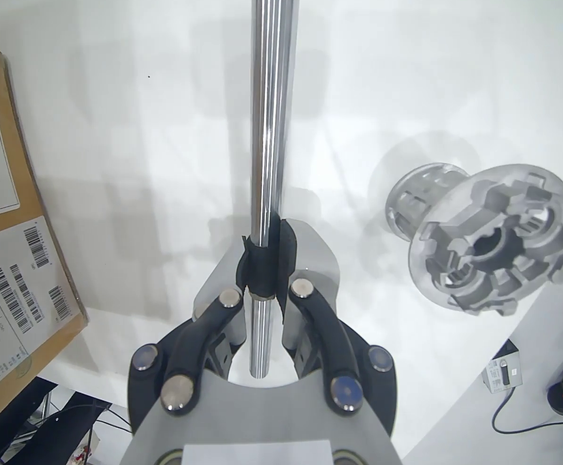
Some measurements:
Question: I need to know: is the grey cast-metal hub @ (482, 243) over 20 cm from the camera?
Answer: No.

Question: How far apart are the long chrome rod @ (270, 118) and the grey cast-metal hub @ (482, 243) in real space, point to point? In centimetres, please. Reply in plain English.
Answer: Straight-line distance, the long chrome rod @ (270, 118) to the grey cast-metal hub @ (482, 243): 9.1 cm.

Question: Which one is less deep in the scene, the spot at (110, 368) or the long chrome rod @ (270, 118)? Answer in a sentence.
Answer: In the depth comparison of the spot at (110, 368) and the long chrome rod @ (270, 118), the closer one is the long chrome rod @ (270, 118).

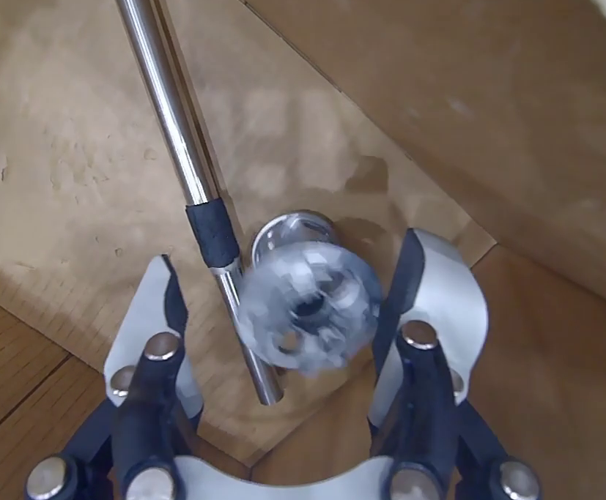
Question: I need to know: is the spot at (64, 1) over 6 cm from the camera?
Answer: Yes.

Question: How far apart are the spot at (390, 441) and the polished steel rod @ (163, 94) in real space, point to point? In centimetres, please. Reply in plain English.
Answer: Straight-line distance, the spot at (390, 441) to the polished steel rod @ (163, 94): 15.8 cm.

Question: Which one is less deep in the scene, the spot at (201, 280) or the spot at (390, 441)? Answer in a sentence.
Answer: In the depth comparison of the spot at (201, 280) and the spot at (390, 441), the closer one is the spot at (390, 441).

